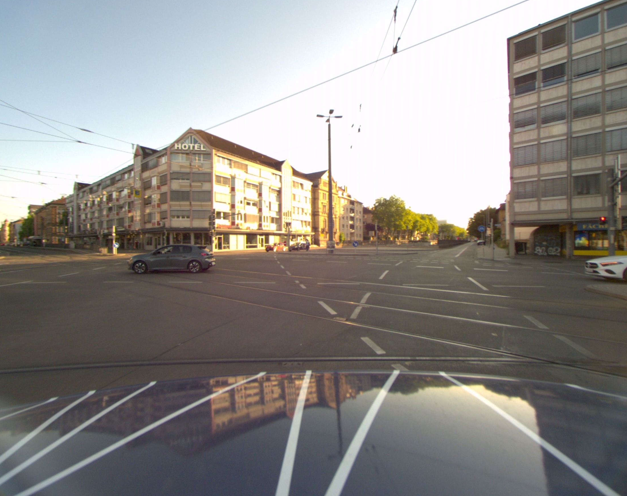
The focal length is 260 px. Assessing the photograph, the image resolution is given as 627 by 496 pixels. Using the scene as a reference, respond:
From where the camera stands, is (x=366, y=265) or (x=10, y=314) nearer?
(x=10, y=314)

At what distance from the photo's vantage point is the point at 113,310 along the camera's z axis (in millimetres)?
6174

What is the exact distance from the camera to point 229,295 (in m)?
8.04

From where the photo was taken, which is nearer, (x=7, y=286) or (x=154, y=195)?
(x=7, y=286)

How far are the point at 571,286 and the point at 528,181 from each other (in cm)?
1747

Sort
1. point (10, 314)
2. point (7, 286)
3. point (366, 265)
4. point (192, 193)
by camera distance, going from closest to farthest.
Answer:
point (10, 314)
point (7, 286)
point (366, 265)
point (192, 193)

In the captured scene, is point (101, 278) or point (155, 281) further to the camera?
point (101, 278)

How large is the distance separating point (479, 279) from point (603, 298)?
13.0ft

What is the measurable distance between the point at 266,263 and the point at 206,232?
2764 centimetres

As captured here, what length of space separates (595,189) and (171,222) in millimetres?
53345

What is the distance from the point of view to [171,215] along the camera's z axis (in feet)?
131

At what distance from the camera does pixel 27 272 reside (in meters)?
13.9

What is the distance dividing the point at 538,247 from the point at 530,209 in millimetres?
4730

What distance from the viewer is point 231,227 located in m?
44.5

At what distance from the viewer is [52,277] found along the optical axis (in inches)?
470

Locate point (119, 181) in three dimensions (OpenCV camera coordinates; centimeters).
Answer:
(-4148, -1405, 5375)

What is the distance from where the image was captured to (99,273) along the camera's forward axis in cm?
1338

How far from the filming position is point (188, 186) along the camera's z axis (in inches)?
1583

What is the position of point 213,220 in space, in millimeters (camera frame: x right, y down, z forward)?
(-15164, -4188, 38353)

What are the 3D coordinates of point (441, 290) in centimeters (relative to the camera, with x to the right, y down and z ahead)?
(427, 141, 886)

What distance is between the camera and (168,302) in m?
7.09

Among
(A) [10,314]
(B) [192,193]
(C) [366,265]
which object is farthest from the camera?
(B) [192,193]

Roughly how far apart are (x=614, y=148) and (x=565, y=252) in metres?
8.95
